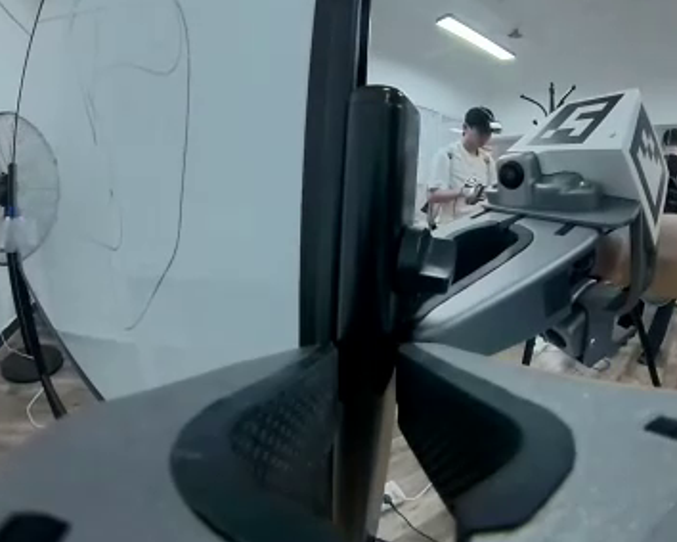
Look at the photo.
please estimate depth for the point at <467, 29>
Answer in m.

~2.17 metres.

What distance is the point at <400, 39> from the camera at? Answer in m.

~3.19 metres.

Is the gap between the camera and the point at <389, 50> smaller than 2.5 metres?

No.

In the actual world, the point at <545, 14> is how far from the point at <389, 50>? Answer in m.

~2.40 metres.

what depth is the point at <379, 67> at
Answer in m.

~3.25 metres.

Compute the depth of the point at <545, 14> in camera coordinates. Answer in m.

~2.38 metres.

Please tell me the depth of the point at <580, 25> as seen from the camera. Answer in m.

~2.30 metres.

